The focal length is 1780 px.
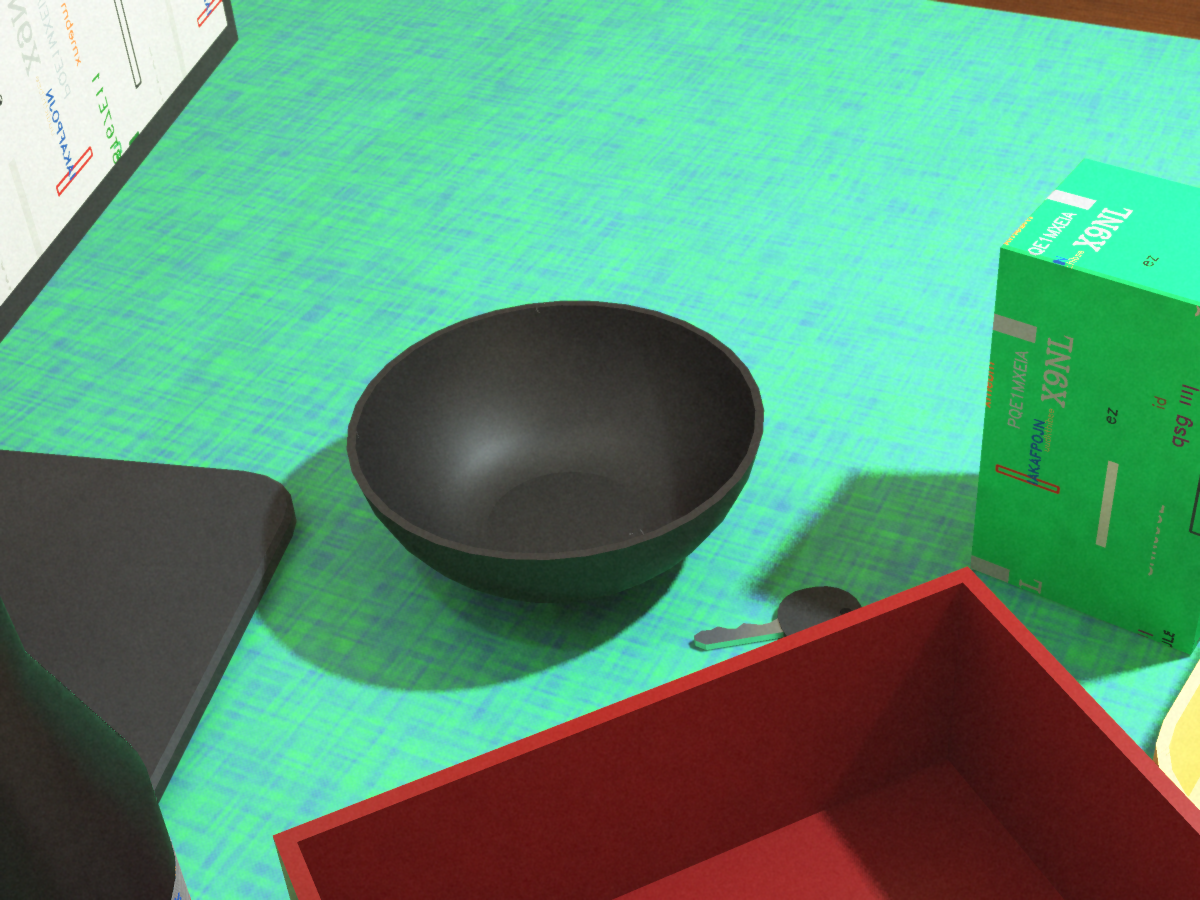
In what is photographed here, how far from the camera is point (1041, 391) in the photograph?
21.13 inches

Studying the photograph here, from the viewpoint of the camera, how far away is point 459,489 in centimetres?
63.4

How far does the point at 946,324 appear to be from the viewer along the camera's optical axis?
707 millimetres

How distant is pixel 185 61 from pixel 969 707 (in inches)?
15.73

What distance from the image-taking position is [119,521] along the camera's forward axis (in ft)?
2.063

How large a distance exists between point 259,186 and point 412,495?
0.880 feet

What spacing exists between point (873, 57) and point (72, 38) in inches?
16.79

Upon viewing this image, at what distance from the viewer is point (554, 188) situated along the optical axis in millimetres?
808

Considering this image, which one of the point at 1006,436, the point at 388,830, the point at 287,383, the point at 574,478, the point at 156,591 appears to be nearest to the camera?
the point at 388,830

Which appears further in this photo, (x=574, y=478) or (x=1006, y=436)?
(x=574, y=478)

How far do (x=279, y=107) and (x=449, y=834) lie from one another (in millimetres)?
525

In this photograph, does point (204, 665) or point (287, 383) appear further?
point (287, 383)

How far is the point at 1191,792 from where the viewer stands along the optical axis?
51.5 centimetres

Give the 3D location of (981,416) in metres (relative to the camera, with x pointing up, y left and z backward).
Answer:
(0.012, -0.142, -0.661)

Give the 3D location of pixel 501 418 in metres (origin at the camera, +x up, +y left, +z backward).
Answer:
(0.012, 0.036, -0.650)

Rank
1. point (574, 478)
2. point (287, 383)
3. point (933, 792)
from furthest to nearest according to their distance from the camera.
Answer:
point (287, 383) → point (574, 478) → point (933, 792)

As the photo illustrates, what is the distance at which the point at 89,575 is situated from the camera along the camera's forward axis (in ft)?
1.993

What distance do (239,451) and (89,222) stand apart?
0.101 metres

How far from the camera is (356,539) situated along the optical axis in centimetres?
62.8

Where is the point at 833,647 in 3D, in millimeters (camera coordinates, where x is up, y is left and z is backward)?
(-53, -63, -477)

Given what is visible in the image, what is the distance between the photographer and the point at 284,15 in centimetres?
97.0

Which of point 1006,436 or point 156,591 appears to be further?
point 156,591

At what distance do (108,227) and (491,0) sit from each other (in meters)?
0.272
